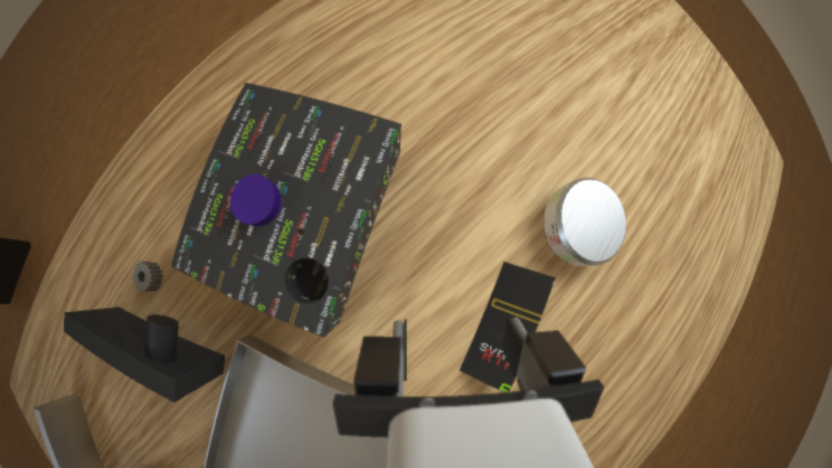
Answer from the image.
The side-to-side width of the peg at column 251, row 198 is 3.6 centimetres.
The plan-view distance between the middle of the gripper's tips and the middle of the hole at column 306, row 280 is 9.5 centimetres.
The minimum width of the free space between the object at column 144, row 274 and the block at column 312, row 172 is 6.8 centimetres.
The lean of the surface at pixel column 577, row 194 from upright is 89°.
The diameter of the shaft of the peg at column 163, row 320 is 3.1 centimetres.
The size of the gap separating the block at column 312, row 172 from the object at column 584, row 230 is 15.1 centimetres.
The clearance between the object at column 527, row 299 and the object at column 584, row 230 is 2.6 centimetres.
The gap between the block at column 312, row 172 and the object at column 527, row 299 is 11.9 centimetres.
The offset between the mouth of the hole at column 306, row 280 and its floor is 2.9 centimetres.
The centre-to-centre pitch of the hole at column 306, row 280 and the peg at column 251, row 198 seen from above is 6.9 centimetres.
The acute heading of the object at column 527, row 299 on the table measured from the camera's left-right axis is 68°.
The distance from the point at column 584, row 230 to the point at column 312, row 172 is 23.8 centimetres.
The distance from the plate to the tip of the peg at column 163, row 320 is 3.4 centimetres.
